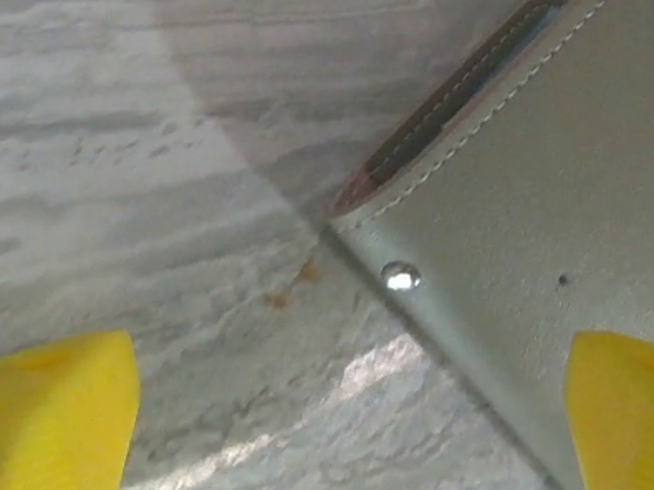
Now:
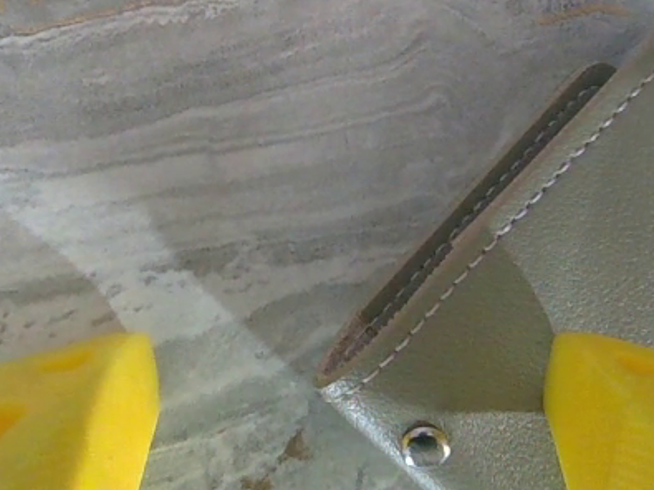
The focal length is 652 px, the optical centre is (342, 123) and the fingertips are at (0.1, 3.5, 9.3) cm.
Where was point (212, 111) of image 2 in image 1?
out of view
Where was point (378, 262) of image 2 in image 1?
[379, 126]
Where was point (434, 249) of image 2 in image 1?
[421, 118]
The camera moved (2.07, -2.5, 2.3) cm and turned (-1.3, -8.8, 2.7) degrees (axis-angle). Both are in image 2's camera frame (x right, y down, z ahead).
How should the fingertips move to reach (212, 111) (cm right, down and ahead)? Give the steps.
In image 1: out of view, so can't triangulate
Estimated depth: about 9.7 cm
Right of the camera = (x - centre x) * depth / focal length = (212 - 342) * 9.7 / 652 = -1.9 cm
Down from the camera = (y - centre y) * depth / focal length = (111 - 123) * 9.7 / 652 = -0.2 cm
From the fingertips = (right, down, depth) - fingertips = (-1.9, -0.2, 9.7) - (0.1, 3.5, 9.3) = (-2.0, -3.7, 0.4) cm
Between the fingers? no
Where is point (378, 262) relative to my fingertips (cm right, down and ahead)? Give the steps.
In image 1: (379, 126)
Lens distortion: small
With the camera's turn undone = (379, 126) rotated by (1.3, 8.8, -2.7) degrees = (481, 107)
Disparity in y = 107 - 262 = -155 px
Pixels from centre = 107 - 123 = -16 px
Depth = (focal length * move down - pixels from centre * move ahead) / disparity = (652 * (-2.5) - (-16) * 2.3) / (-155) = (-1630 - (-36.8)) / (-155) = -1593.2 / (-155) = 10.3 cm
Right of the camera = (x - centre x) * depth / focal length = (378 - 342) * 10.3 / 652 = 0.6 cm
Down from the camera = (y - centre y) * depth / focal length = (262 - 123) * 10.3 / 652 = 2.2 cm
From the fingertips = (right, down, depth) - fingertips = (0.6, 2.2, 10.3) - (0.1, 3.5, 9.3) = (0.5, -1.3, 1.0) cm
Between the fingers? maybe
